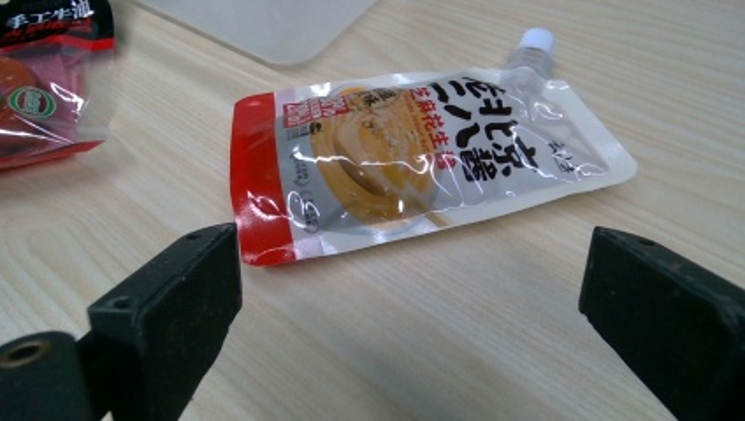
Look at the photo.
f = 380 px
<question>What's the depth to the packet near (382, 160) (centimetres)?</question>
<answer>Around 15.7 cm.</answer>
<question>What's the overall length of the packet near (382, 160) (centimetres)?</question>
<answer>My estimate is 16.5 cm.</answer>
